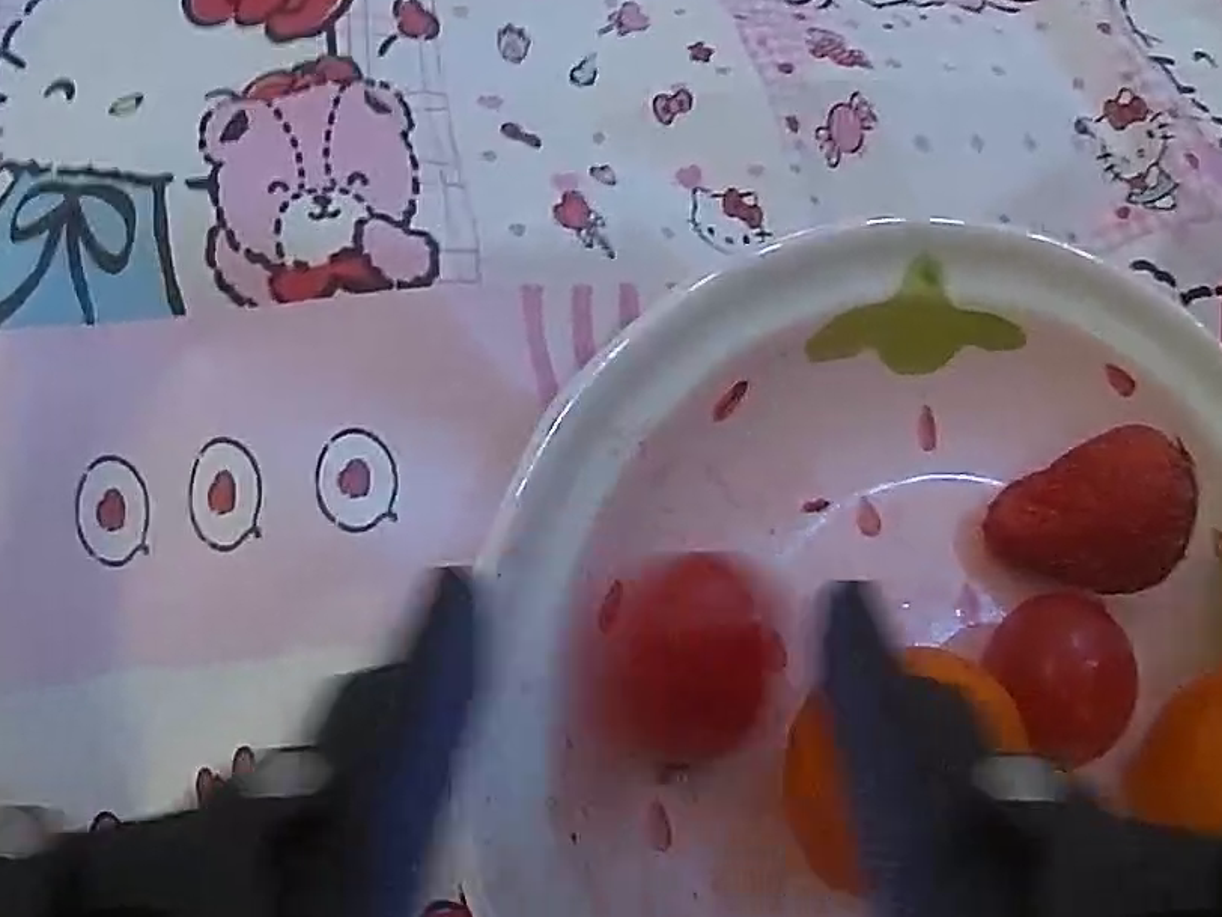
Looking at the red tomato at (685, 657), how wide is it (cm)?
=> 3.4 cm
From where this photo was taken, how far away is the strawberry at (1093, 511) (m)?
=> 0.165 m
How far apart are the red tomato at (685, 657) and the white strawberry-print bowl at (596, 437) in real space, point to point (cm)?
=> 3.9 cm
